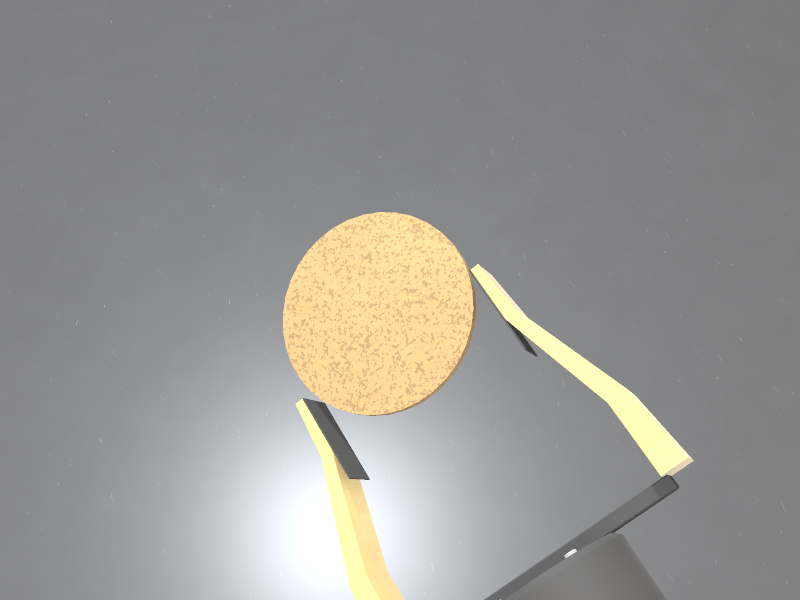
From where the picture was taken, the coaster @ <379, 314> is about 0.41 m away.
The coaster @ <379, 314> and the point at <609, 147> are 1.19 m apart.
From the point at <581, 73> to the point at <325, 493> it is 0.87 m.
Measured from the camera, the point at <150, 234> is 1.44 m away.
The point at <581, 73> is farther from the camera than the point at <362, 315> by 1.21 m.
Of the point at <325, 493> and the point at <141, 291>, the shallower in depth is the point at <325, 493>.
Given the point at <474, 345> and the point at <609, 147>, the farther one from the lens is the point at <609, 147>.
